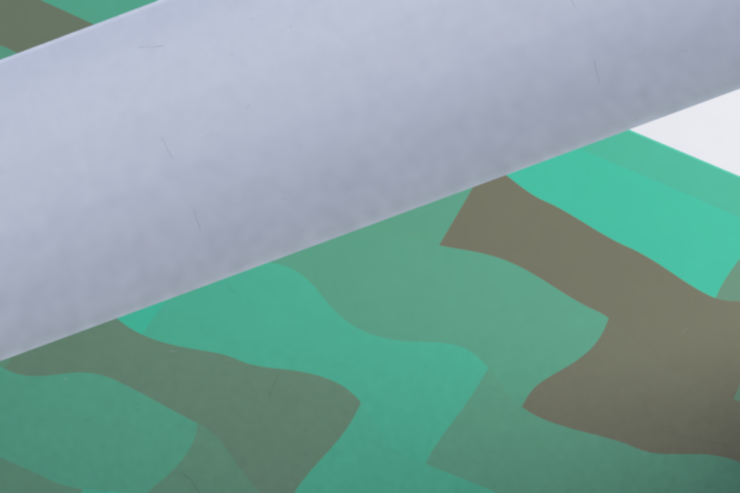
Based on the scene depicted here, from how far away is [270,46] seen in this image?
0.56 meters

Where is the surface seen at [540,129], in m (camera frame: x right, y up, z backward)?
(0.036, 0.025, -0.570)

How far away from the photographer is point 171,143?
56.2cm

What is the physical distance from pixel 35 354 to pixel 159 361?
0.04m

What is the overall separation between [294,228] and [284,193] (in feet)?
0.04

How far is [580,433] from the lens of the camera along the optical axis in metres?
0.95

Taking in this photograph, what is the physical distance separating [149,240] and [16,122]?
0.04 meters

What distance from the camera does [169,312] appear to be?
0.98 meters

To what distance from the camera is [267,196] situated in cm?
56.6

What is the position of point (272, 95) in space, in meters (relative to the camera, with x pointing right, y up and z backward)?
(-0.020, 0.032, -0.560)

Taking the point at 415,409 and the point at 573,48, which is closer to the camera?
the point at 573,48

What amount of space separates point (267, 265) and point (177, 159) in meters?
0.43

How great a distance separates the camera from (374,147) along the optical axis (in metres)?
0.56

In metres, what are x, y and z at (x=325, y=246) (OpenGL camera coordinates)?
(-0.016, 0.000, -0.990)

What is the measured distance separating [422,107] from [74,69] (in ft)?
0.25

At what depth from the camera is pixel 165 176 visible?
0.56 metres

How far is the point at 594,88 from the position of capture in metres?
0.56

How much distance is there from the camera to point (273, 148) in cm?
56.1

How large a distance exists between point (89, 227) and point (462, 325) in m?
0.42

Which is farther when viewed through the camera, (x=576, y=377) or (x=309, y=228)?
(x=576, y=377)

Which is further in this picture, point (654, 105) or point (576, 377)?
point (576, 377)
